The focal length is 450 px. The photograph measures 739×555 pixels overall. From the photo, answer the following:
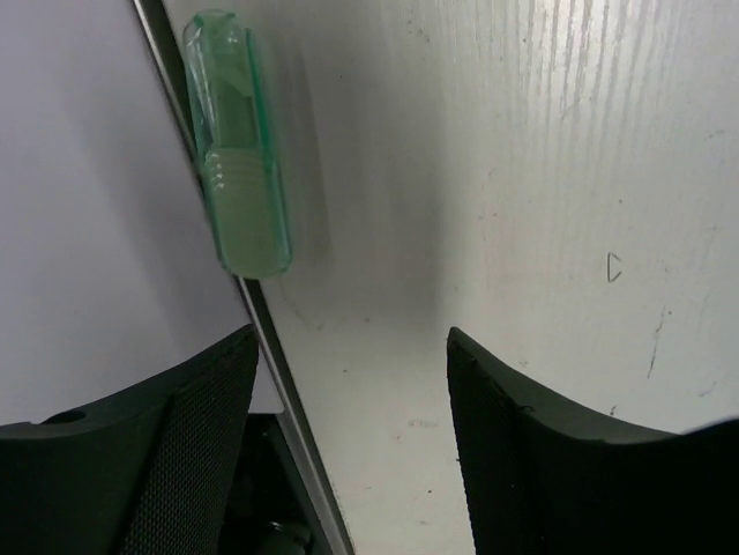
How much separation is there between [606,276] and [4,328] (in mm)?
271

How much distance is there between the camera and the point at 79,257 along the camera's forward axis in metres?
0.186

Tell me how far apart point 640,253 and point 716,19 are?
71 mm

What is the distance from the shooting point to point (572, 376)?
0.194 m

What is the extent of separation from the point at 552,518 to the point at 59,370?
0.250 m

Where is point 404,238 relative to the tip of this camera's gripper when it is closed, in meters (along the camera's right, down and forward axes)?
(0.019, -0.033, 0.016)

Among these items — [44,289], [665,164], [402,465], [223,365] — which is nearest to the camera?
[223,365]

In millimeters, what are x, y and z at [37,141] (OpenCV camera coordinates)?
(-118, -51, 159)

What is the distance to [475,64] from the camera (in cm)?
13.1

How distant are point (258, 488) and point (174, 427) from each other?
204 millimetres

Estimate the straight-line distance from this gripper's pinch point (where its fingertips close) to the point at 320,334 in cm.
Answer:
5.0

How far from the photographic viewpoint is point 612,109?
133 mm

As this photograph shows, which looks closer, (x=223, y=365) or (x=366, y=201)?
(x=223, y=365)

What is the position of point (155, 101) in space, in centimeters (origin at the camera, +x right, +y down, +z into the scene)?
(-7.0, -6.0, 14.6)

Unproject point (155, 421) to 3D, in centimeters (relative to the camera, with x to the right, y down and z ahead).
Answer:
(-3.8, 2.4, 8.0)

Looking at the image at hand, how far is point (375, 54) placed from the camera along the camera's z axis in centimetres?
13.2

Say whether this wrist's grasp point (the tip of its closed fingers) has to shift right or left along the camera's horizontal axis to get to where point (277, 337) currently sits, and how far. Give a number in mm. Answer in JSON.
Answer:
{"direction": "left", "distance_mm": 35}

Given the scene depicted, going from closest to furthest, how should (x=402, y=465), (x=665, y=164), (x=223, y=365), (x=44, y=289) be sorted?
(x=223, y=365) < (x=665, y=164) < (x=44, y=289) < (x=402, y=465)

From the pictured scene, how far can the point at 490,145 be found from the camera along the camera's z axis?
0.143 m

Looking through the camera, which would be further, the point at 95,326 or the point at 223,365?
the point at 95,326

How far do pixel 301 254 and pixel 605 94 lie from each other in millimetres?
114

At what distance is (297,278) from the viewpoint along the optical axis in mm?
181

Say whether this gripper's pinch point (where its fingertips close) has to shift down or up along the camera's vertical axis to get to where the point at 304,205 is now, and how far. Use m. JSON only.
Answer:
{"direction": "up", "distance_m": 0.045}

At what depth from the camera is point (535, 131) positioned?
0.457 feet

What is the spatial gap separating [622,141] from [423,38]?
0.069 metres

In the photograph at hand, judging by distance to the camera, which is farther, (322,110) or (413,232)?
(413,232)

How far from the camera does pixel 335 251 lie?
0.172 m
